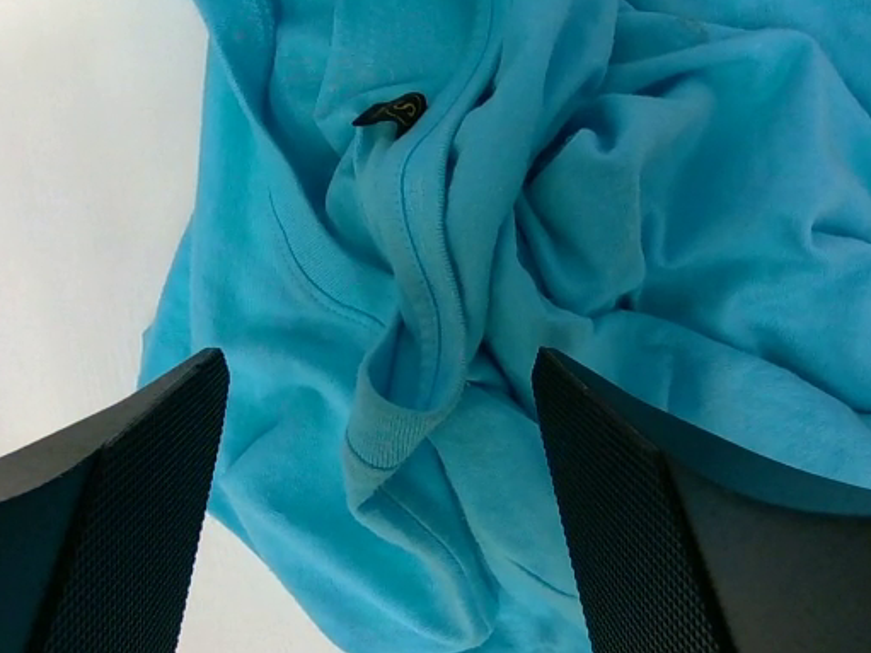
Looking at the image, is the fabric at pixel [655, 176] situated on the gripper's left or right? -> Right!
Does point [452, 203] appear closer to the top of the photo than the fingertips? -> Yes.
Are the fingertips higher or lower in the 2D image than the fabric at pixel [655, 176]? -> In the 2D image, the fingertips appear lower than the fabric at pixel [655, 176].
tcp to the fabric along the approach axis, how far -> I'd say 41 millimeters.
